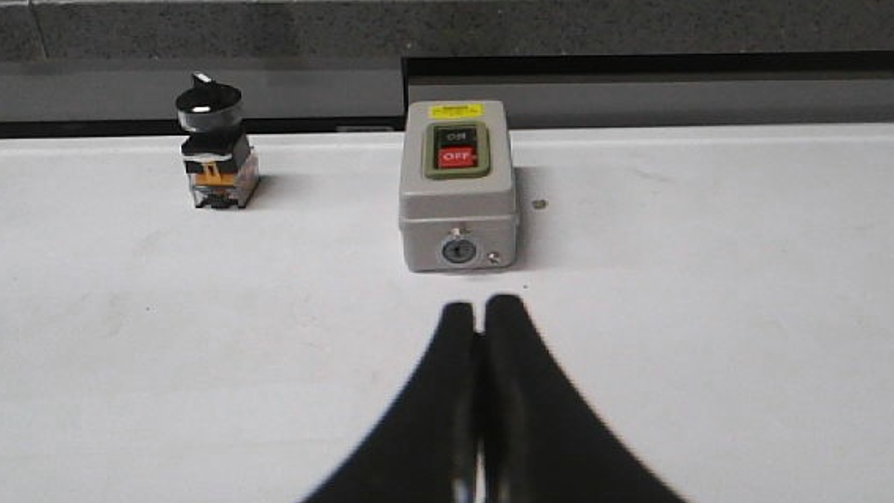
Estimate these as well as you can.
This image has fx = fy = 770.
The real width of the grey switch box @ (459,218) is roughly 55 millimetres.
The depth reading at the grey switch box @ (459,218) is 375 millimetres.
